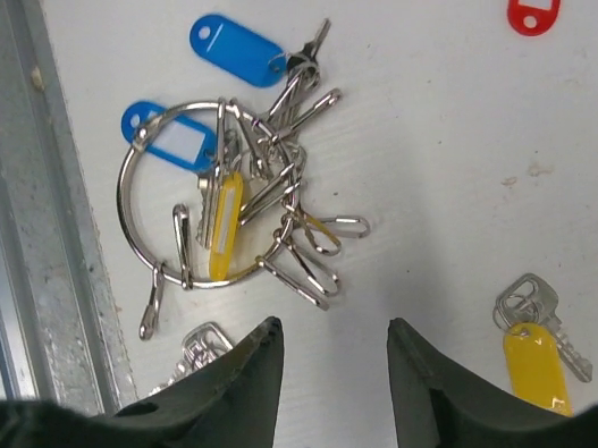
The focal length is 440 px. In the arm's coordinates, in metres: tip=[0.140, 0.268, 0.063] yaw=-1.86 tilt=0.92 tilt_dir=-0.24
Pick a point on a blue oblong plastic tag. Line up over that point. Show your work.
Blue oblong plastic tag: at (222, 42)
Spot straight below the gripper: (343, 319)
Error right in the picture ≈ -0.055 m
Error up in the picture ≈ 0.126 m
Picture right, in the arm's axes = (cos(yaw), sin(yaw)) = (cos(-1.86), sin(-1.86)) = (-0.285, -0.958)
Picture up, in the arm's axes = (-sin(yaw), cos(yaw)) = (0.958, -0.285)
Move = error right · picture right + error up · picture up = -0.055 · (-0.285, -0.958) + 0.126 · (0.958, -0.285) = (0.136, 0.017) m
Goal = tip + move = (0.140, 0.268) + (0.136, 0.017) = (0.276, 0.285) m
Distance to move = √(0.136² + 0.017²) = 0.137 m
Lined up to begin with (within 0.02 m)? 0.137 ≥ 0.02, so no
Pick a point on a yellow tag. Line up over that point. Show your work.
Yellow tag: at (531, 348)
Spot straight below the gripper: (343, 319)
Error right in the picture ≈ 0.078 m
Error up in the picture ≈ -0.011 m
Picture right, in the arm's axes = (cos(yaw), sin(yaw)) = (cos(-1.86), sin(-1.86)) = (-0.285, -0.958)
Picture up, in the arm's axes = (-sin(yaw), cos(yaw)) = (0.958, -0.285)
Move = error right · picture right + error up · picture up = 0.078 · (-0.285, -0.958) + (-0.011) · (0.958, -0.285) = (-0.033, -0.072) m
Goal = tip + move = (0.140, 0.268) + (-0.033, -0.072) = (0.107, 0.196) m
Distance to move = √((-0.033)² + (-0.072)²) = 0.079 m
Lined up to begin with (within 0.02 m)? 0.079 ≥ 0.02, so no
